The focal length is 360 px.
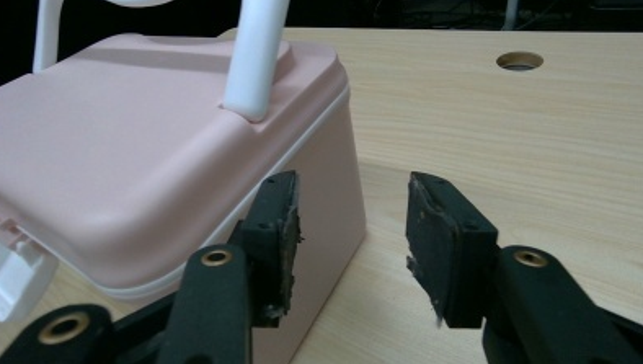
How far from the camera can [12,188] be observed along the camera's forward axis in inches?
5.53

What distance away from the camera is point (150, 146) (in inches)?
5.34

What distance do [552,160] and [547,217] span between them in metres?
0.06

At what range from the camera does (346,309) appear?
23.7 centimetres

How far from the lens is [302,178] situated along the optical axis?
172mm

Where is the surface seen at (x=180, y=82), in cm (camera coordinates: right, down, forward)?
(-6.8, -4.8, 17.1)

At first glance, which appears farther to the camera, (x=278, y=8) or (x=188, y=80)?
(x=188, y=80)

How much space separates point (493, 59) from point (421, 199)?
1.354 ft

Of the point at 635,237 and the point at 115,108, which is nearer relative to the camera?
the point at 115,108

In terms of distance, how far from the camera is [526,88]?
0.37 metres

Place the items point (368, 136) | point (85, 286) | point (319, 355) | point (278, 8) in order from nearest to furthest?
point (278, 8) < point (319, 355) < point (85, 286) < point (368, 136)

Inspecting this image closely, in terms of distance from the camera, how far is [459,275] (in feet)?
0.24

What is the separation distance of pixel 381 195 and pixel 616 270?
0.16 metres

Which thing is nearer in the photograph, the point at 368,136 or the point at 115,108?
the point at 115,108

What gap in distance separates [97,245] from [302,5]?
1651 millimetres

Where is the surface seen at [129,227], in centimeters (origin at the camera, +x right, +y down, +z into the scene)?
(-6.2, 1.5, 11.5)

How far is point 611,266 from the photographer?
22.0 cm

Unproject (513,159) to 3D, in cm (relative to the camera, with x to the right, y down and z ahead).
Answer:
(16.5, -2.0, 30.2)

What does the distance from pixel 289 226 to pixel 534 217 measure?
0.24 meters

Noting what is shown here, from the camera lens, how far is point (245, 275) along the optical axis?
0.07 meters

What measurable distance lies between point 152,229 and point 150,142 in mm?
38

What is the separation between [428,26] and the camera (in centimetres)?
193.6

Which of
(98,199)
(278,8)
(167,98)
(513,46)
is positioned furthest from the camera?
(513,46)
